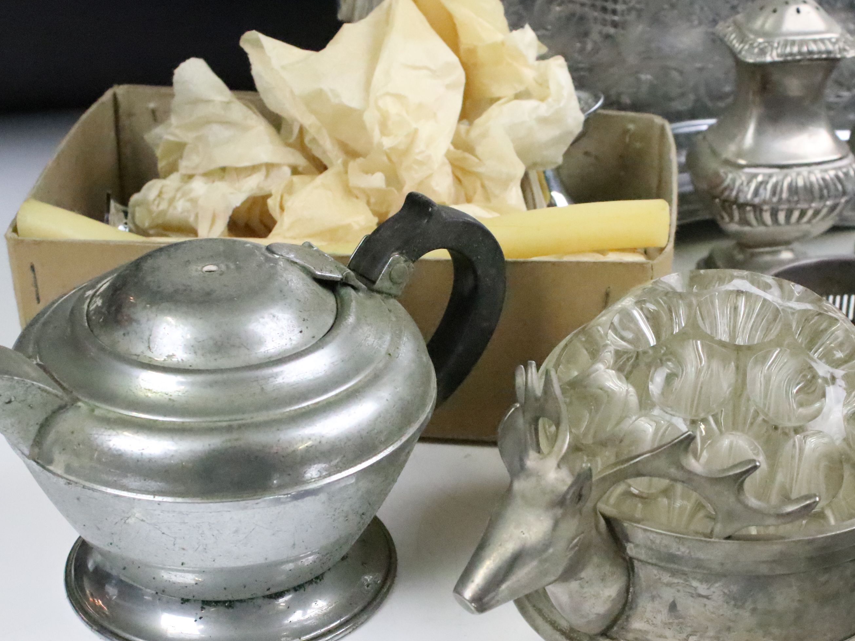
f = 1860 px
What's the distance to the pewter teapot at (232, 429) from the camera position? (in millimetres)
605 mm.
Does the cardboard box at (530, 284) sit beyond the 300 mm mark from the camera? True or false?
True.
How far off is the point at (537, 508) from whoever took this picture? (in millimetres)
614 mm.
distance from camera to the point at (499, 66)? (in millimetres)
830 mm.
How far does the camera sit from the point at (797, 461)? (in millimetres)
652 mm.
